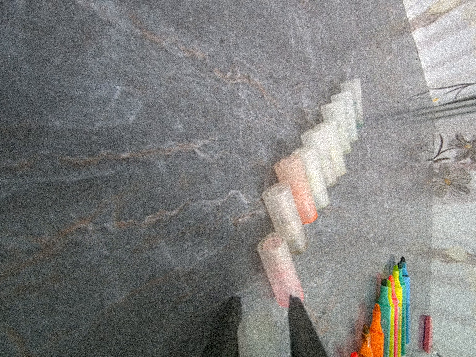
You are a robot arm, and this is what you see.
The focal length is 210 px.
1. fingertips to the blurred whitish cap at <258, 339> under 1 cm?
No.
